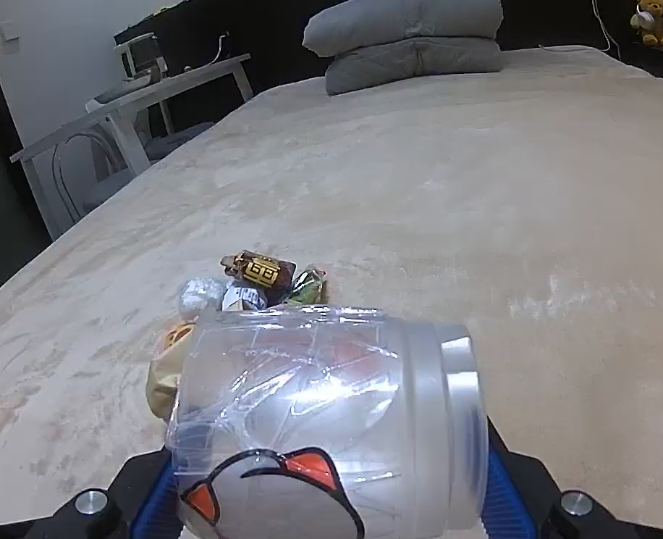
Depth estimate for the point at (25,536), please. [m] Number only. 0.056
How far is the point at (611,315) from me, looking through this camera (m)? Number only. 0.269
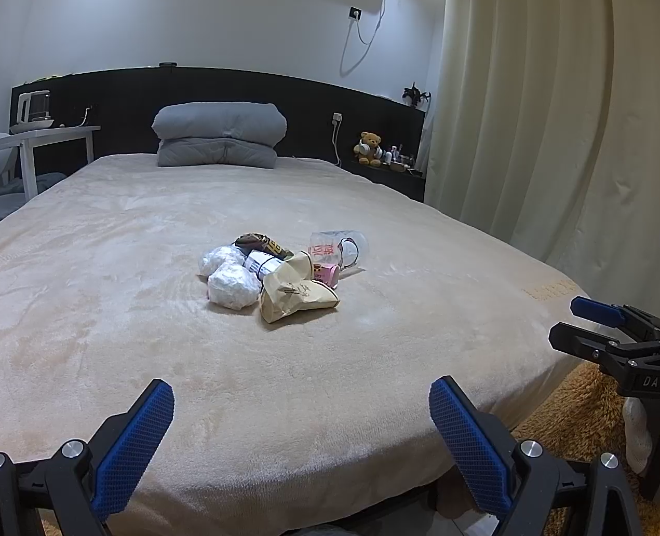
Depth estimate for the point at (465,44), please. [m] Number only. 1.706
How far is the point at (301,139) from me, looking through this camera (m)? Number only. 2.091
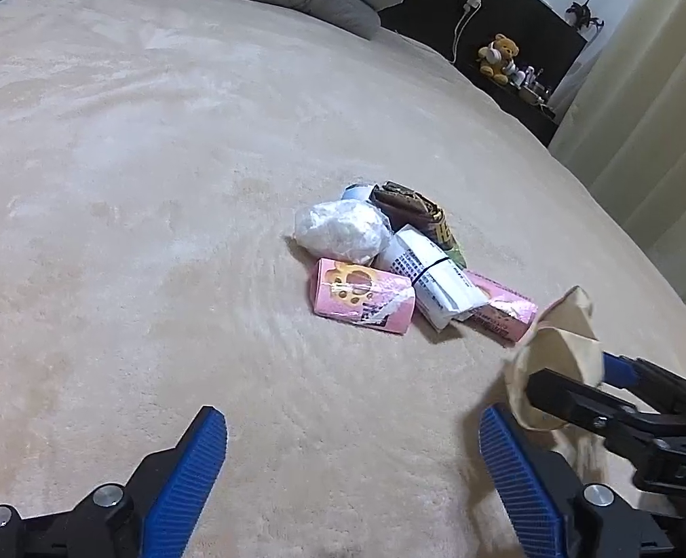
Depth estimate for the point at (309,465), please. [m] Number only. 0.176
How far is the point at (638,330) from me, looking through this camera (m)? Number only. 0.466
